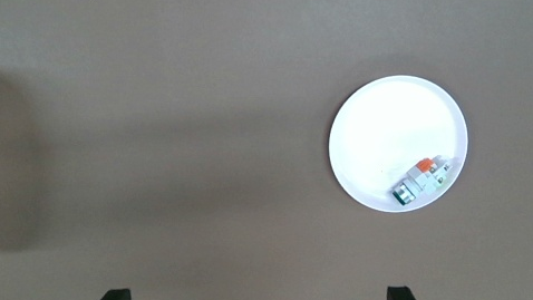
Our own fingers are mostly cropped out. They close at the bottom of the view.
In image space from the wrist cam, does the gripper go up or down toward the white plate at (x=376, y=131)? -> up
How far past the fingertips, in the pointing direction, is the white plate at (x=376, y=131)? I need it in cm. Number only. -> 41.9
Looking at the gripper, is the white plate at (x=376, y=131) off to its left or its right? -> right
